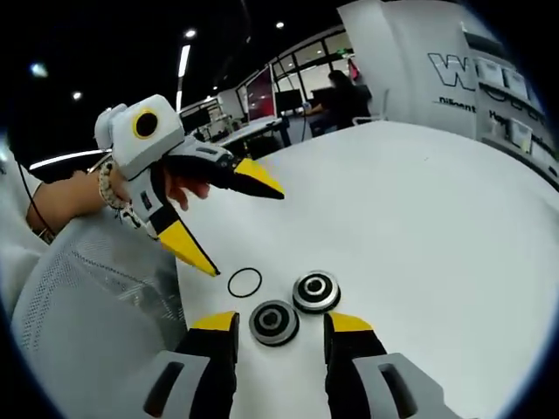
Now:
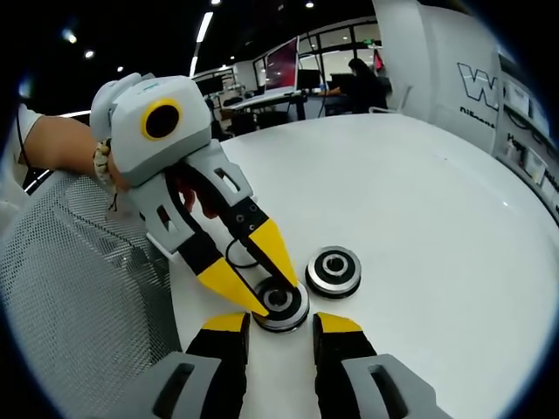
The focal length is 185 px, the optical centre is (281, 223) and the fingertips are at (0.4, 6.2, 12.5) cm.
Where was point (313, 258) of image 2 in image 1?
[297, 284]
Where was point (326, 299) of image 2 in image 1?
[311, 315]
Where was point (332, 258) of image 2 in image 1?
[311, 281]
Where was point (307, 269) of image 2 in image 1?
[293, 293]
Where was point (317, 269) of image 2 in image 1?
[300, 292]
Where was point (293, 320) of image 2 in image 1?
[285, 335]
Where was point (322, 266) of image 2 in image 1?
[304, 289]
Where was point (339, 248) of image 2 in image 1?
[318, 271]
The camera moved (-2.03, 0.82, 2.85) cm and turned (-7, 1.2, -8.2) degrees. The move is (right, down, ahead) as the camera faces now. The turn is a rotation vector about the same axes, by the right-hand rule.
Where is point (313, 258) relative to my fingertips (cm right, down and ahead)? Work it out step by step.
Match in image 1: (297, 284)
Lens distortion: small
Corrected for the turn = (297, 284) rotated by (7, -1.2, 8.2) degrees = (286, 261)
Shift in x = 286 − 313 = -27 px
Pixels from centre = 286 − 281 = 5 px
Depth = (focal length × move right − pixels from centre × move ahead) / shift = (185 × (-2.03) − 5 × 2.85) / (-27) = (-375.55 − 14.25) / (-27) = -389.8 / (-27) = 14.4 cm
Right of the camera = (x − centre x) × depth / focal length = (313 − 281) × 14.4 / 185 = 2.5 cm
Down from the camera = (y − centre y) × depth / focal length = (258 − 223) × 14.4 / 185 = 2.7 cm
Offset = (right, down, depth) − fingertips = (2.5, 2.7, 14.4) − (0.4, 6.2, 12.5) = (2.1, -3.5, 1.9) cm
Would the fingertips close on that exact spot? no
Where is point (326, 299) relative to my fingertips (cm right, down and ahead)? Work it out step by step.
Match in image 1: (311, 315)
Lens distortion: small
Corrected for the turn = (311, 315) rotated by (7, -1.2, 8.2) degrees = (294, 291)
Shift in x = 294 − 326 = -32 px
Pixels from centre = 294 − 281 = 13 px
Depth = (focal length × move right − pixels from centre × move ahead) / shift = (185 × (-2.03) − 13 × 2.85) / (-32) = (-375.55 − 37.05) / (-32) = -412.6 / (-32) = 12.9 cm
Right of the camera ≈ 3.4 cm
Down from the camera ≈ 5.8 cm
Offset = (right, down, depth) − fingertips = (3.4, 5.8, 12.9) − (0.4, 6.2, 12.5) = (3.0, -0.4, 0.4) cm
Would the fingertips close on that exact spot? maybe
